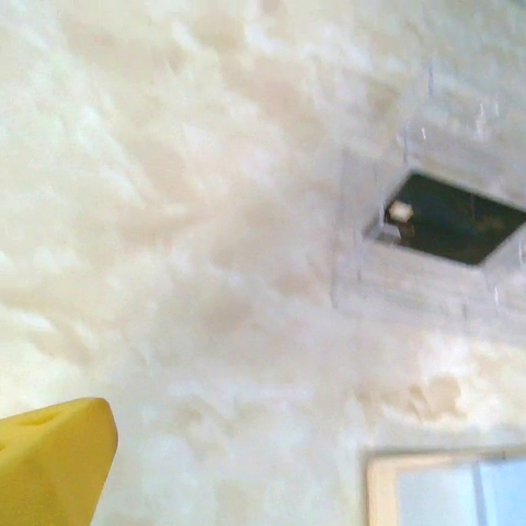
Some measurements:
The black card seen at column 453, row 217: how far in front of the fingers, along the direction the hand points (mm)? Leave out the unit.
160

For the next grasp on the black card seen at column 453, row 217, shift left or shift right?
right

